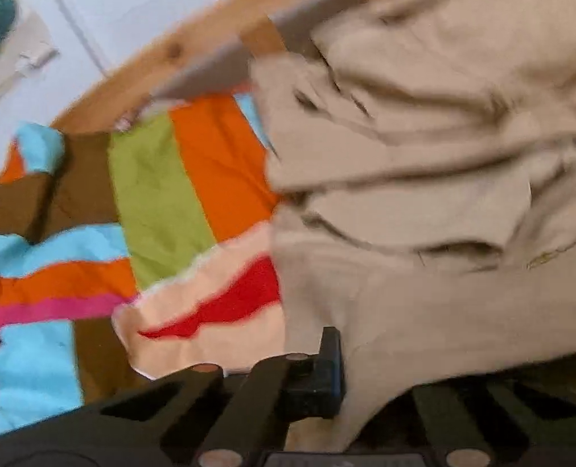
Q1. Straight-line distance, the large beige zip-up jacket at (529, 161) to the striped multicolour bedspread at (56, 251) (cm)? Round it.
A1. Approx. 38 centimeters

Q2. which of the spot at (45, 269) and the large beige zip-up jacket at (529, 161) does the camera see from farther away
A2. The spot at (45, 269)

Q3. Determine whether the striped multicolour bedspread at (56, 251) or the spot at (536, 114) is closer to the camera.
A3. The spot at (536, 114)

Q4. Guess how far the spot at (107, 220) is from the lens. Answer in cm. Round it.
A4. Approx. 38 centimeters

